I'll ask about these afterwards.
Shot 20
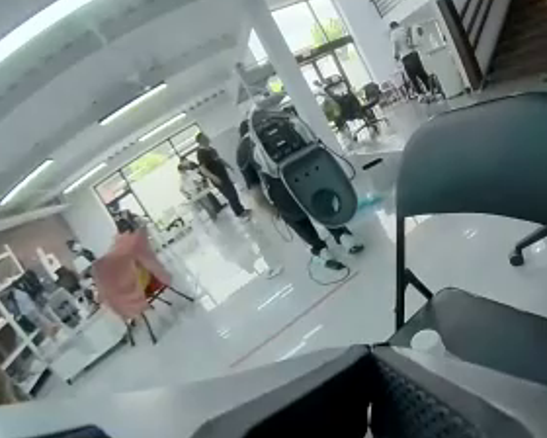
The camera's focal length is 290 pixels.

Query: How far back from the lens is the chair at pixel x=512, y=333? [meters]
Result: 0.39 meters
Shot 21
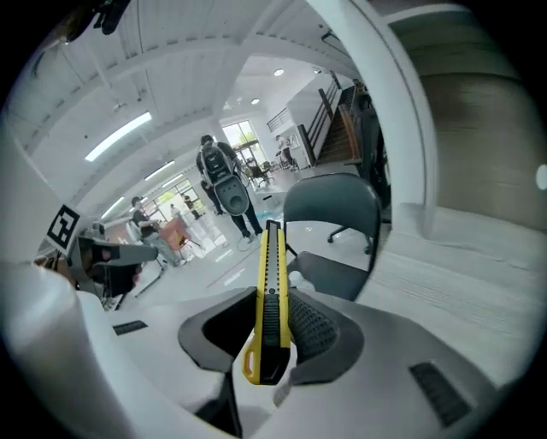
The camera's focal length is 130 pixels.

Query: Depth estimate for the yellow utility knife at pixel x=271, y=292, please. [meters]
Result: 0.10 meters
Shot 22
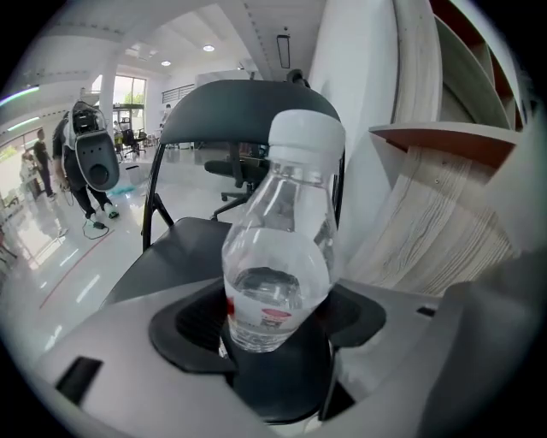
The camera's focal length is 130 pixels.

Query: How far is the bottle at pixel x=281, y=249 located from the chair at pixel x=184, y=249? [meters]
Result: 0.29 meters
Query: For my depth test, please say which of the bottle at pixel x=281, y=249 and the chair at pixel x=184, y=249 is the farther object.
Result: the chair
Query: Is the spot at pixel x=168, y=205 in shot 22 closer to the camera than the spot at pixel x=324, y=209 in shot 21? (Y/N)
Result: N
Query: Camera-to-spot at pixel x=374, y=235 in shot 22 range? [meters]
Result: 0.27 meters
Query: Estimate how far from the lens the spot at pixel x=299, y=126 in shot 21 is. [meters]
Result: 3.23 meters
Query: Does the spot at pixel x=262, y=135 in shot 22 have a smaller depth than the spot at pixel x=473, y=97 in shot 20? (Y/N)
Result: Y
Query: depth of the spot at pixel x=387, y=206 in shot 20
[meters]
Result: 2.19 meters
